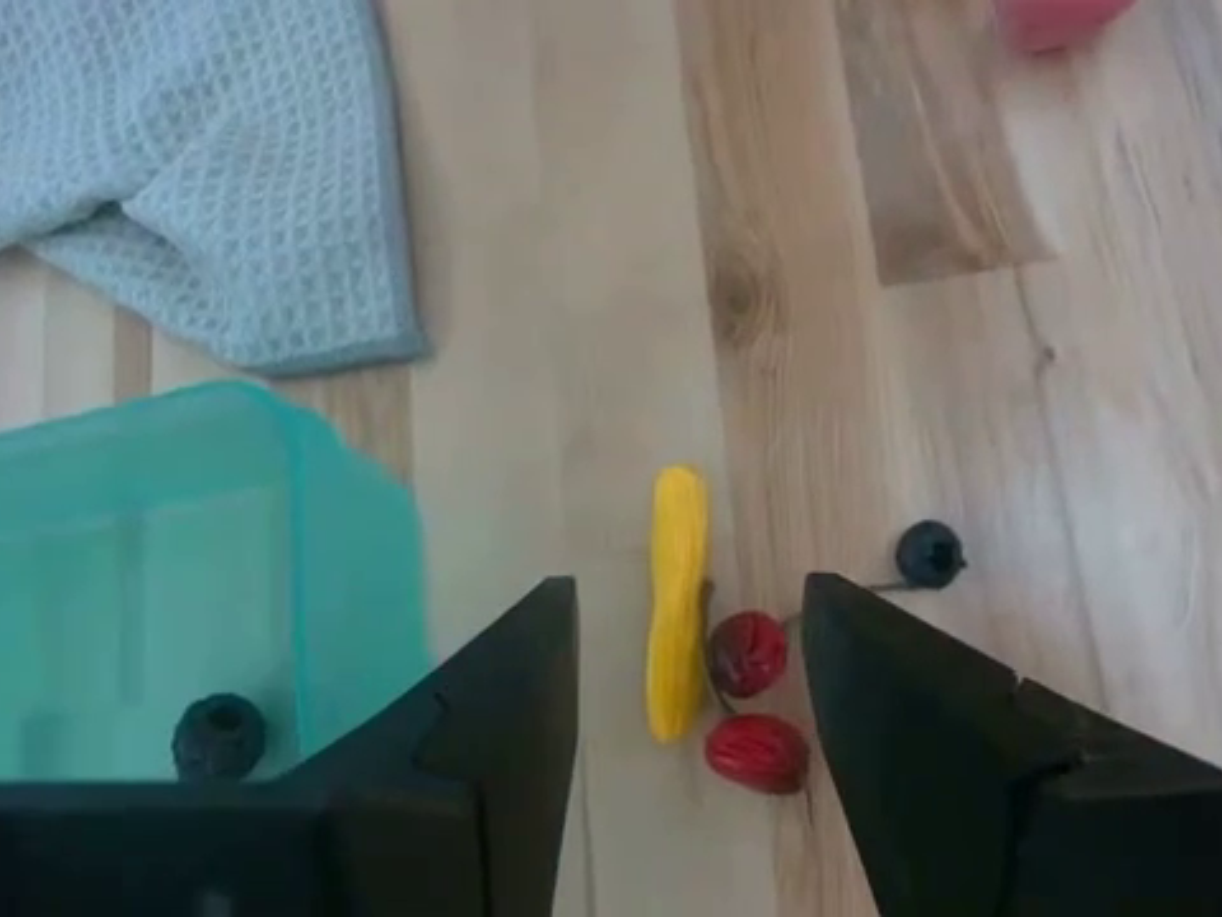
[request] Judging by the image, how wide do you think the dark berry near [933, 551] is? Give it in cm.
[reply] 1.5 cm.
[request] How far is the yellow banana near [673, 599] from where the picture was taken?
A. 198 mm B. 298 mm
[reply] A
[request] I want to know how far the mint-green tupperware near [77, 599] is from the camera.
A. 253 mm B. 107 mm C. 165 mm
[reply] A
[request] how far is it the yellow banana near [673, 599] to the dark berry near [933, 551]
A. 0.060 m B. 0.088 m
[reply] A
